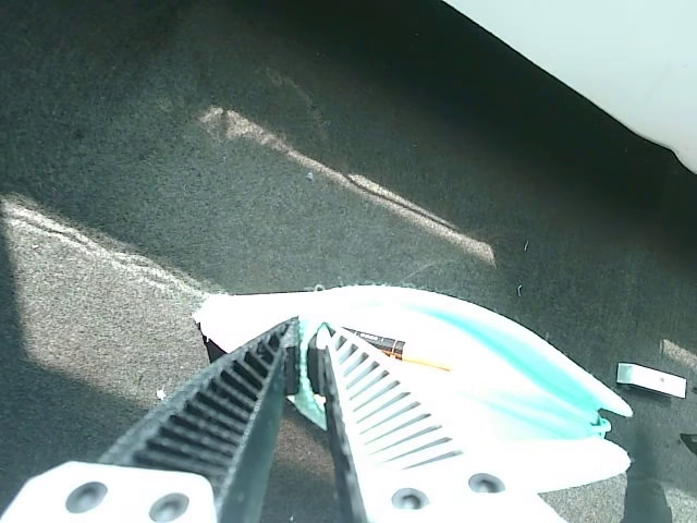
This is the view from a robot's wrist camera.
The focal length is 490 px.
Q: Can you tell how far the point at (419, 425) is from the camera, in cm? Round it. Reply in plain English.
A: The distance between the camera and the point at (419, 425) comes out to 10 centimeters.
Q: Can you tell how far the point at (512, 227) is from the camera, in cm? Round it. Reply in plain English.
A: The distance between the camera and the point at (512, 227) comes out to 37 centimeters.
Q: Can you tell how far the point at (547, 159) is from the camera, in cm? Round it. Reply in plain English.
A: The distance between the camera and the point at (547, 159) comes out to 39 centimeters.
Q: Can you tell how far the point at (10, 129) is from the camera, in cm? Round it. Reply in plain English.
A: The distance between the camera and the point at (10, 129) comes out to 29 centimeters.
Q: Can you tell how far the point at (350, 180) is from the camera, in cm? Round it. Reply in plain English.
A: The distance between the camera and the point at (350, 180) comes out to 34 centimeters.
